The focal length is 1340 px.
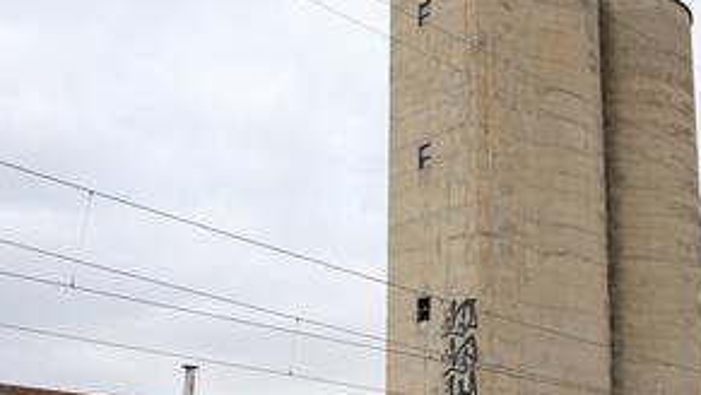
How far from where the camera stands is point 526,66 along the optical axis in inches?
2270

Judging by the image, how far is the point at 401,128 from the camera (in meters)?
58.2

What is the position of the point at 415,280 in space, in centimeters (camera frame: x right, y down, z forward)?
(270, 345, 5544)

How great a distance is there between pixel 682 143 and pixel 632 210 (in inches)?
199

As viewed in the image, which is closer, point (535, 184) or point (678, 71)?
point (535, 184)

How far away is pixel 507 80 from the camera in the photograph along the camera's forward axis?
56411 mm

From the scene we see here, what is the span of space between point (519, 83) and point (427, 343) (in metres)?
11.9

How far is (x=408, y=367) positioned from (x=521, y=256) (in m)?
6.50

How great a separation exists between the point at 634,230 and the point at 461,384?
51.9ft

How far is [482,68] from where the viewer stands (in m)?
55.6

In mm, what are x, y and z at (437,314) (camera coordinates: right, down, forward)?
(3505, 4719, 53962)

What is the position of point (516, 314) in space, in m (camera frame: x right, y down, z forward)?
(6.70, 4.71, 53.83)

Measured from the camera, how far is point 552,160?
5769 cm

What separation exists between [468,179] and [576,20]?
36.8ft

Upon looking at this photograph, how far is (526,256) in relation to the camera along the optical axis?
5501 cm

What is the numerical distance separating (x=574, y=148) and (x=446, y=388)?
13.1m

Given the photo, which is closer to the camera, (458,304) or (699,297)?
(458,304)

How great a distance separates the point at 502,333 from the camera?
2085 inches

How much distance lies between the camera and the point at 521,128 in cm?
5650

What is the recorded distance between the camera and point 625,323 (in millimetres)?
62096
